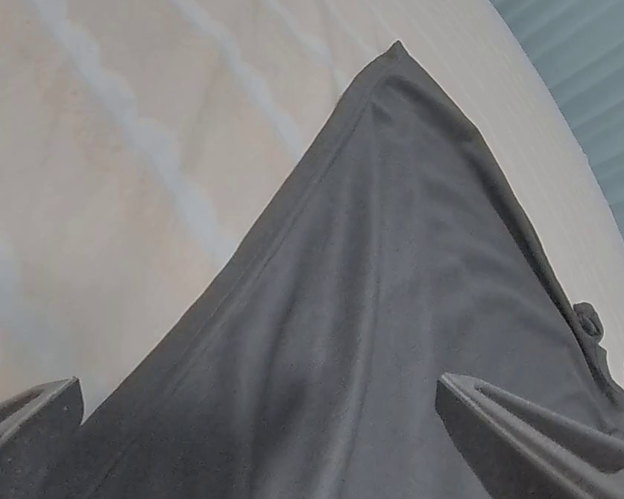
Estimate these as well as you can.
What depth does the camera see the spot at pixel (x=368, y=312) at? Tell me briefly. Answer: It's roughly 0.195 meters from the lens.
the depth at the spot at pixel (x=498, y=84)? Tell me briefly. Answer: About 0.566 meters.
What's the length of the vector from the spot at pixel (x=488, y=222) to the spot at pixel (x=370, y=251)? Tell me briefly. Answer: 0.172 meters or so.
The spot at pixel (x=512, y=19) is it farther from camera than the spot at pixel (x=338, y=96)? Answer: yes
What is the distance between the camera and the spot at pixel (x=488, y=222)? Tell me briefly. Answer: Roughly 0.326 meters from the viewpoint.
